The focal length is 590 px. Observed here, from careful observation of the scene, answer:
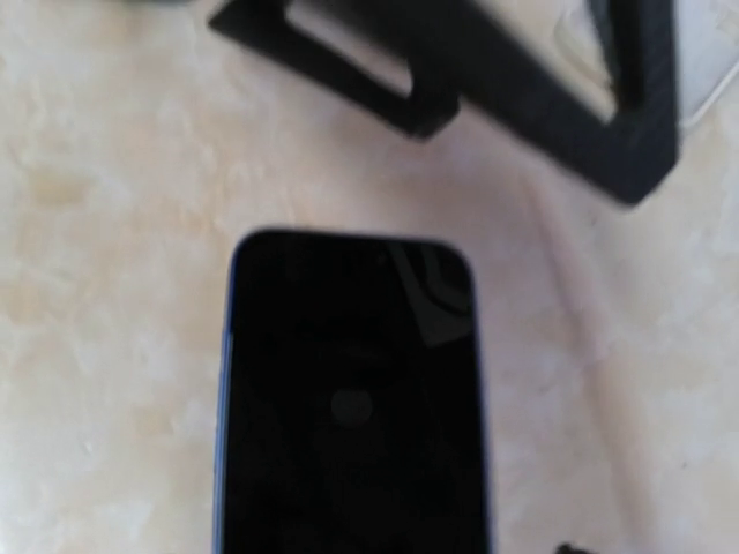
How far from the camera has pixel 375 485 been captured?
0.475ft

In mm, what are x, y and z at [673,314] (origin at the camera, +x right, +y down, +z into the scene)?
(112, 13, 198)

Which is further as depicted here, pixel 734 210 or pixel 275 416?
pixel 734 210

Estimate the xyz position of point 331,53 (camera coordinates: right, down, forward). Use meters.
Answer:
(-0.009, -0.067, 0.170)

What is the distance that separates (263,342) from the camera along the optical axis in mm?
154

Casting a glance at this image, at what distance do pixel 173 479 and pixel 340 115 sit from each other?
0.128 m

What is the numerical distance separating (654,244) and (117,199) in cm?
18.8

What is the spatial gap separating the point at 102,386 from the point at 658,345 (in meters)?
0.178

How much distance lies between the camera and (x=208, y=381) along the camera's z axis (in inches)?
6.09

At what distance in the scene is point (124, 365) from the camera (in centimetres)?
15.1

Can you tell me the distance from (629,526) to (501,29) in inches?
6.15

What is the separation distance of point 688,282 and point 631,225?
31mm

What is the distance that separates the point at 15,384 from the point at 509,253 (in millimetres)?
154

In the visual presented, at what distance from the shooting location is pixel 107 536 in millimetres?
133

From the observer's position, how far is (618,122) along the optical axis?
0.294 ft

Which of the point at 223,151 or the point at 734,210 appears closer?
the point at 223,151

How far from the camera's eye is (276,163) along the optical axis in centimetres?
18.6

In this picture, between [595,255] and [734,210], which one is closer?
[595,255]

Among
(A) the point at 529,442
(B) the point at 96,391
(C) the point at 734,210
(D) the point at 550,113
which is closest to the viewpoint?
(D) the point at 550,113

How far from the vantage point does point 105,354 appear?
0.495ft

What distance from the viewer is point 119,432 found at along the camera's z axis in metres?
0.144

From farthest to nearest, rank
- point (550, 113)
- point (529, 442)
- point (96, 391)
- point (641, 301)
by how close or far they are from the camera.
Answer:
point (641, 301) > point (529, 442) > point (96, 391) > point (550, 113)

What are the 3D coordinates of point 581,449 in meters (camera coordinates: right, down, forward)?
(0.067, 0.053, 0.170)
